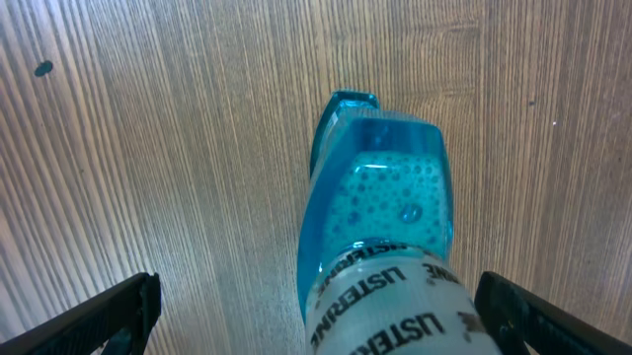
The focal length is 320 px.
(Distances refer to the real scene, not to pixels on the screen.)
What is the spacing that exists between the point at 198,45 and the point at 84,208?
0.454ft

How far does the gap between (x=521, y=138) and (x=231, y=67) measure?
0.612 feet

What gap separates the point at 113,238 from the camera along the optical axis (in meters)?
0.226

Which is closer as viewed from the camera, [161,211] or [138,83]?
[138,83]

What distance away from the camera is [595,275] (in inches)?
9.22

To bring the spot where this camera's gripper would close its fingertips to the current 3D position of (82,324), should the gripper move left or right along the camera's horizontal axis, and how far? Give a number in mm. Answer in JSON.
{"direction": "left", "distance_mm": 49}

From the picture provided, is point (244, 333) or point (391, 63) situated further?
point (244, 333)

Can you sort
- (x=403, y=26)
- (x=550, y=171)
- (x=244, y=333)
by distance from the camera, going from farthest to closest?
1. (x=244, y=333)
2. (x=550, y=171)
3. (x=403, y=26)

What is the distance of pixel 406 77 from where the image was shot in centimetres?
19.1

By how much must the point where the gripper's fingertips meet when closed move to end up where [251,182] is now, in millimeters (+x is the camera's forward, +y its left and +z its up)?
(117, 42, 31)

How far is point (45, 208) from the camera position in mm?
219

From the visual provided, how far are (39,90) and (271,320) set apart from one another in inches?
8.65

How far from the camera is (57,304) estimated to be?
0.244 meters

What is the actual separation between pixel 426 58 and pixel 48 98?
0.231m

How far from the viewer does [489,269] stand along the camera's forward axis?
0.764 ft

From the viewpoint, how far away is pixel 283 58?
0.617 ft

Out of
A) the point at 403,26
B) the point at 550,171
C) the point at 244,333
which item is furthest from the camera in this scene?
the point at 244,333

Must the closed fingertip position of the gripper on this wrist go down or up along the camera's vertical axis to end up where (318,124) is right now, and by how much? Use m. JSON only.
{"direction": "up", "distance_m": 0.067}

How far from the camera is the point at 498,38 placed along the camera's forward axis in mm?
185

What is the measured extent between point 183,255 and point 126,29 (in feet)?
0.493

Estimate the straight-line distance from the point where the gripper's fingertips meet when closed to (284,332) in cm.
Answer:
18.0

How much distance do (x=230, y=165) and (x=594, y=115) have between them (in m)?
0.232

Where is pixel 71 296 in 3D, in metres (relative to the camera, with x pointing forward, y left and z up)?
(0.242, 0.187, -0.090)

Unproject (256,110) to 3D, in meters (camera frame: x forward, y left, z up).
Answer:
(0.198, 0.037, 0.042)

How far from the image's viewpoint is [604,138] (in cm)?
20.3

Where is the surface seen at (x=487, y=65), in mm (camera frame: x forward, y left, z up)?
(189, -102, 67)
